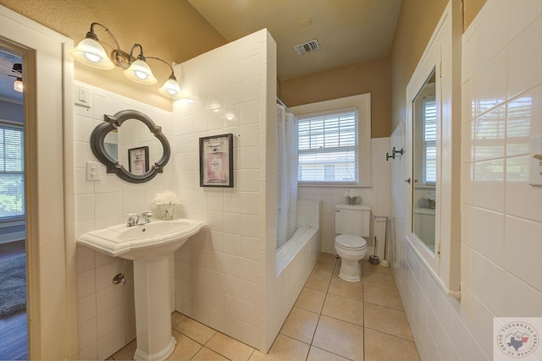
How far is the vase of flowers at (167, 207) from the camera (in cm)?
153.3
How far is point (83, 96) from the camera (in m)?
1.149
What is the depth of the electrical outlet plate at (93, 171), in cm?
119.6
